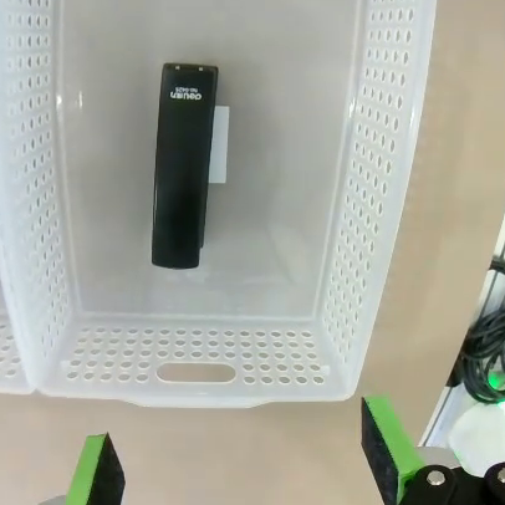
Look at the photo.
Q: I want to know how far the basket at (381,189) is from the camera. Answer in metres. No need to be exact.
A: Approximately 0.24 m.
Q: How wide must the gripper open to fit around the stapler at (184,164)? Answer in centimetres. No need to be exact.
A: 3 cm, roughly.
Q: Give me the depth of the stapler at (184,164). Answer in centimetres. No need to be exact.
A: 24 cm from the camera.
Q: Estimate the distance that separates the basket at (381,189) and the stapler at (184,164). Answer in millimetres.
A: Around 109 mm.
